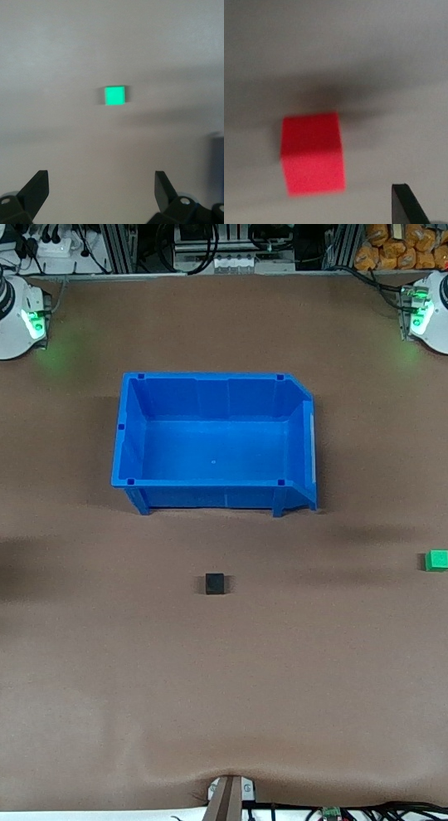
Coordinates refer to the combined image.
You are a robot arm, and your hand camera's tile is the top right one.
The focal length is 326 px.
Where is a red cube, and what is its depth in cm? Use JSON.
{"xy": [312, 154], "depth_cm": 17.0}
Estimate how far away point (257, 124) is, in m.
0.20
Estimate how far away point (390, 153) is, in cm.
21.8
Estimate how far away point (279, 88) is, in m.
0.19
